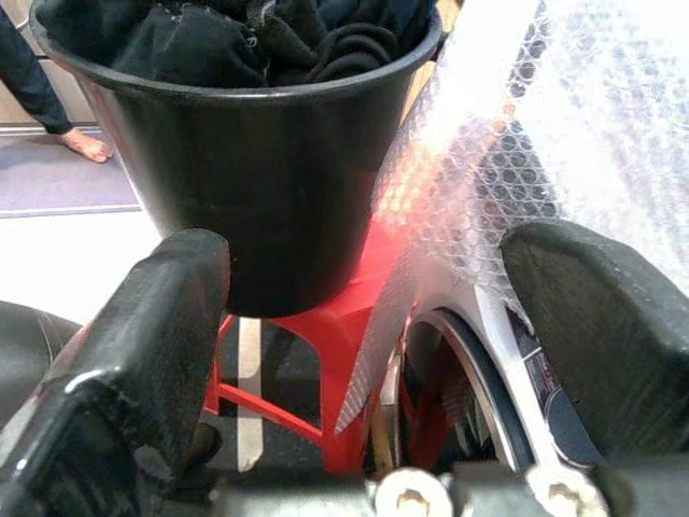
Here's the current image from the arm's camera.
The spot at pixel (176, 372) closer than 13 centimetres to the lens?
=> yep
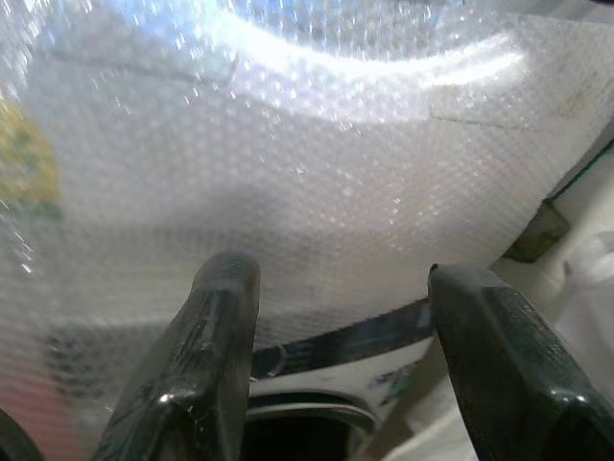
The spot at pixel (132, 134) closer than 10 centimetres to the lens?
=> nope
